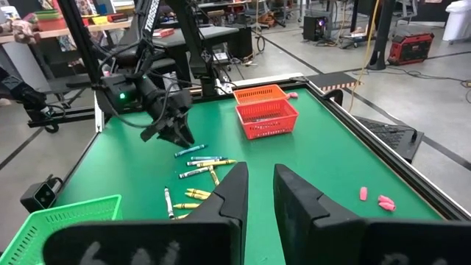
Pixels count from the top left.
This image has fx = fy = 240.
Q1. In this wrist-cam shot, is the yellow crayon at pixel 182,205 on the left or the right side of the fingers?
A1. Left, no doubt.

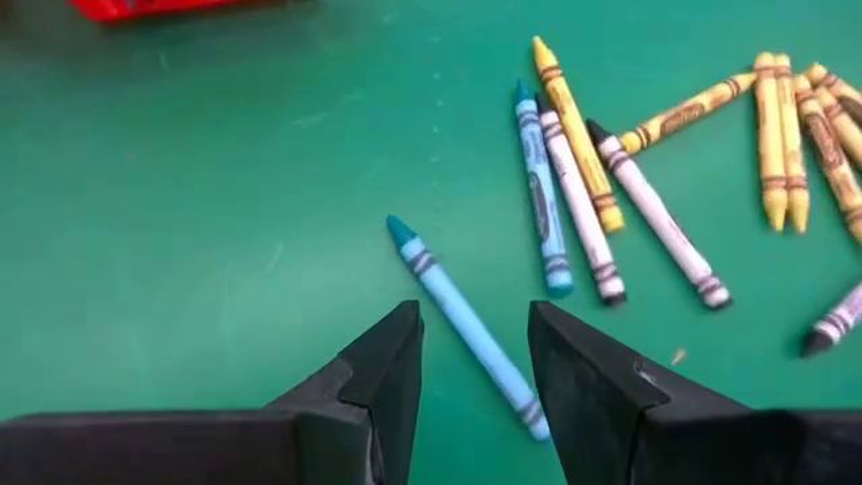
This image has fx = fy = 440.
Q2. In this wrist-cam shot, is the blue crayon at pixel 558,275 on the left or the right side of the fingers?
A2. Right, no doubt.

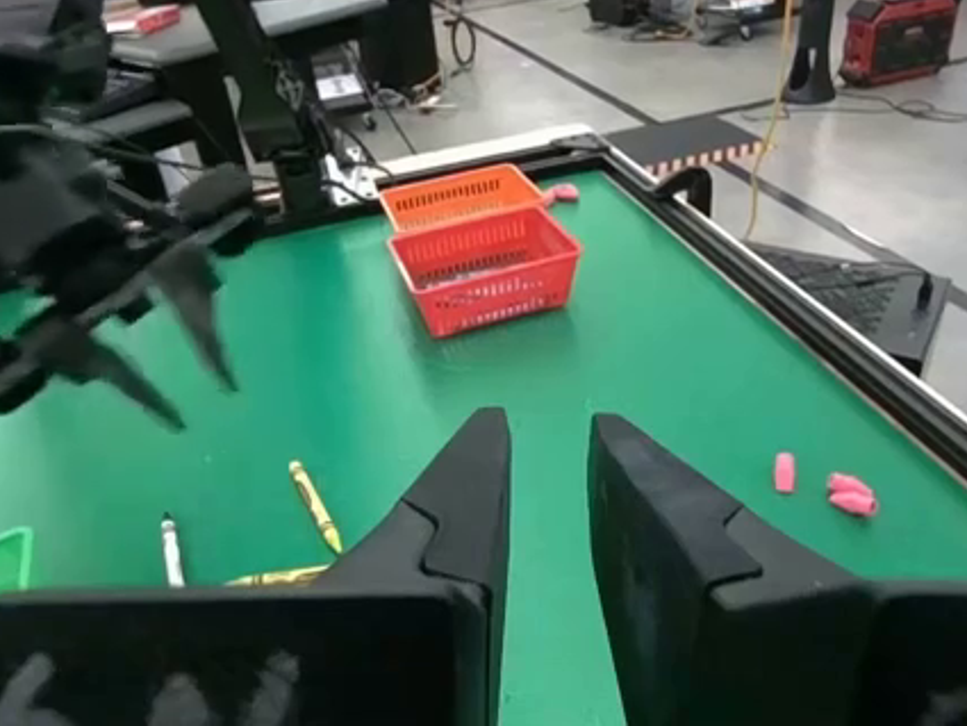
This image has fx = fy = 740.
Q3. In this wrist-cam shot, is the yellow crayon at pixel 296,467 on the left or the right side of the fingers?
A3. Left, no doubt.

